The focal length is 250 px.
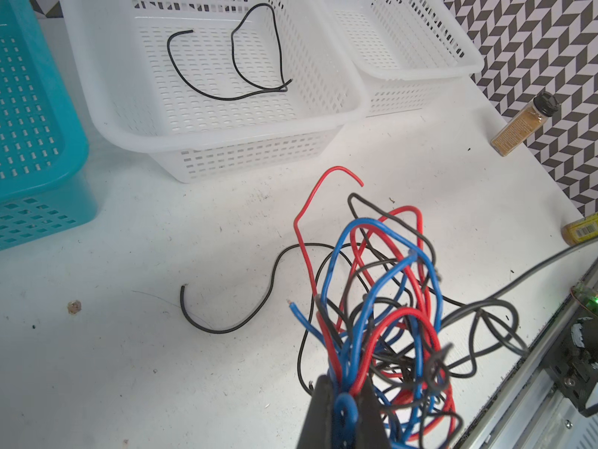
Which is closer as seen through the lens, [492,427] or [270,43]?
[492,427]

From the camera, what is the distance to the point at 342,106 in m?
0.338

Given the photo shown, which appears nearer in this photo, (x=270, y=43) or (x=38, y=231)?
(x=38, y=231)

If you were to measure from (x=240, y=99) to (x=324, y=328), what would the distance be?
1.264 ft

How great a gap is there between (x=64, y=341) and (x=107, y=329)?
1.21 inches

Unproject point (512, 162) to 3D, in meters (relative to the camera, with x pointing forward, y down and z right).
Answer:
(0.469, -0.121, 0.441)

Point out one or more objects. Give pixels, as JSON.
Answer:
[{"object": "loose black cable", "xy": [242, 324]}]

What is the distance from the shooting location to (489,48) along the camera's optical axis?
1.839 feet

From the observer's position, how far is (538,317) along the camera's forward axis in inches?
12.90

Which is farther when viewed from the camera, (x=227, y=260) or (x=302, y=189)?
(x=302, y=189)

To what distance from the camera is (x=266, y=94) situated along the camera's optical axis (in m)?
0.425

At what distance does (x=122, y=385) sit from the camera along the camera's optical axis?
24.2 centimetres

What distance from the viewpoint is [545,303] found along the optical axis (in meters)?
0.340

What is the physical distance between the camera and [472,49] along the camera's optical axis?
415 mm

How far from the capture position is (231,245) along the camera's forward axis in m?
0.315

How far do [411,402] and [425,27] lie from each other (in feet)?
1.993

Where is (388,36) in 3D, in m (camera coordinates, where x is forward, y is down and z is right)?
(0.553, -0.379, 0.199)

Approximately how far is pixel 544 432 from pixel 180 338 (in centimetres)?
43.2
